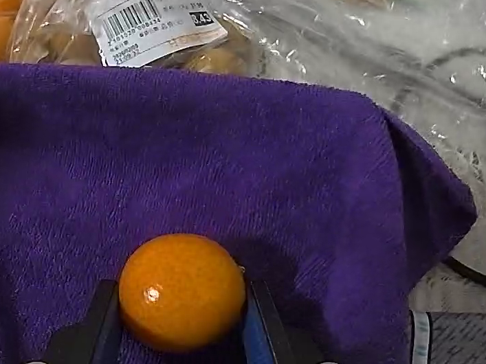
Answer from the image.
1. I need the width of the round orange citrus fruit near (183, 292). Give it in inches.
1.3in
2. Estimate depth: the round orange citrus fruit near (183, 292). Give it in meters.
0.102m
